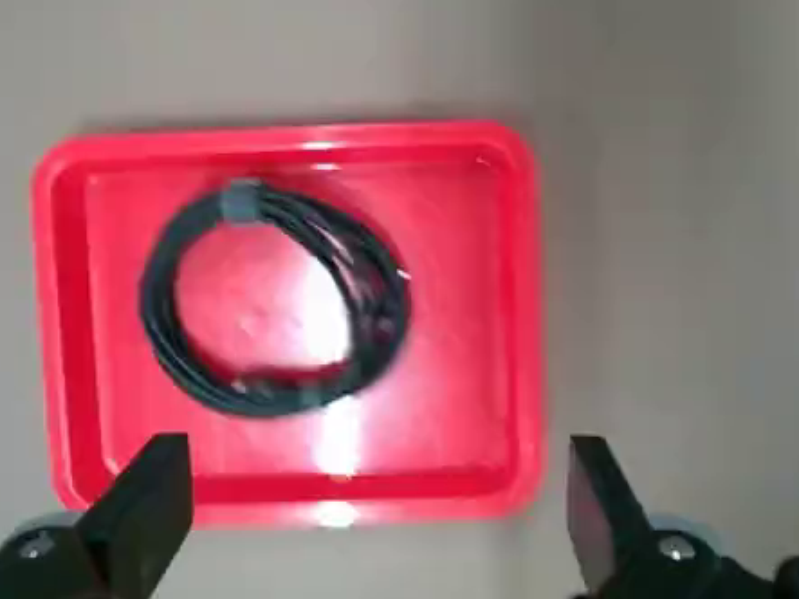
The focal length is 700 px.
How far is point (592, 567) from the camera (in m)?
0.119
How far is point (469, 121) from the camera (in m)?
0.442
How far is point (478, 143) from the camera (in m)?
0.441
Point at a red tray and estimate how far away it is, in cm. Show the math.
Position in the image: (440, 442)
Edges: (42, 337), (539, 317)
Size in the image = sqrt((539 - 42)^2 + (337 - 317)^2) = 497 px
Real size ≈ 32.1 cm
Depth = focal length * real size / size in the image = 700 * 32.1 / 497 = 45.2 cm
